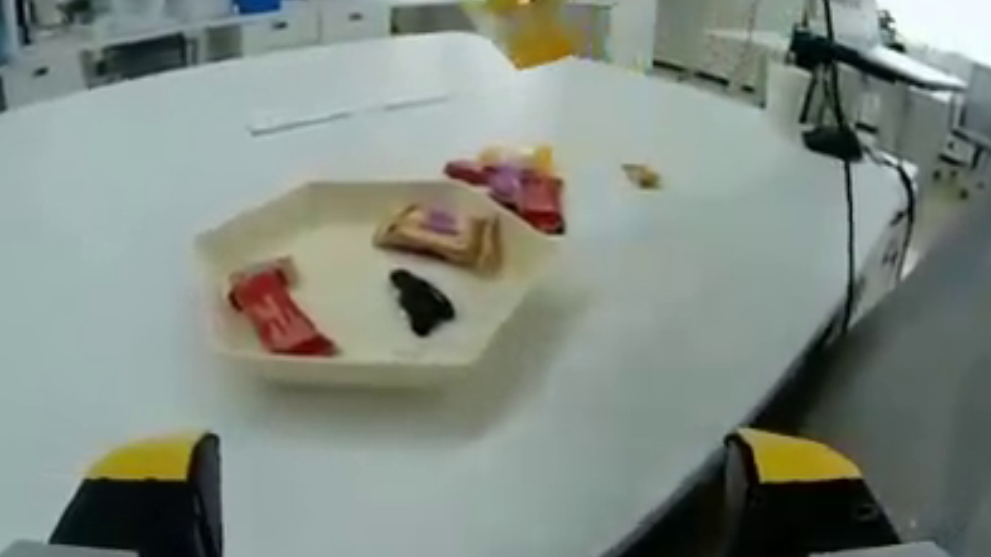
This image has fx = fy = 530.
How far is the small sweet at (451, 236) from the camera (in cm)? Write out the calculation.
Actual span ~ 8.0 cm
Edges: (386, 219), (501, 249)
Span in the image = sqrt((501 - 386)**2 + (249 - 219)**2) = 119 px
Depth = focal length * actual span / span in the image = 530 * 8.0 / 119 = 35.6 cm
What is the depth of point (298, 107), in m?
0.703
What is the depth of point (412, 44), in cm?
120.8
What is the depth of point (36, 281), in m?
0.295
